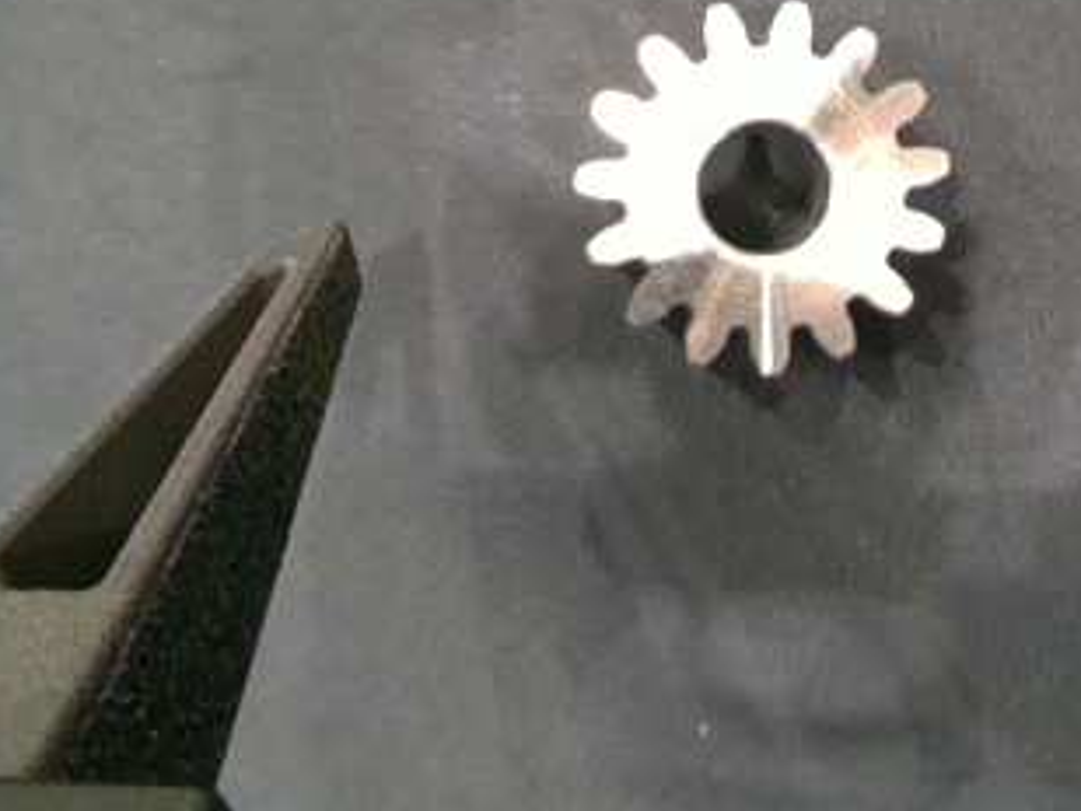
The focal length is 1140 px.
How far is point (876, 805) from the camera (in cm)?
16.3
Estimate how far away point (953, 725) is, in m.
0.16
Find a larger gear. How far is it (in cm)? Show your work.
Position in the image: (771, 89)
Opposite edges: (713, 5), (800, 322)
Size in the image = sqrt((800 - 713)^2 + (322 - 5)^2) = 329 px
Real size: about 3.8 cm
Distance = focal length * real size / size in the image = 1140 * 3.8 / 329 = 13.2 cm
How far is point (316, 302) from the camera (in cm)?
11.3
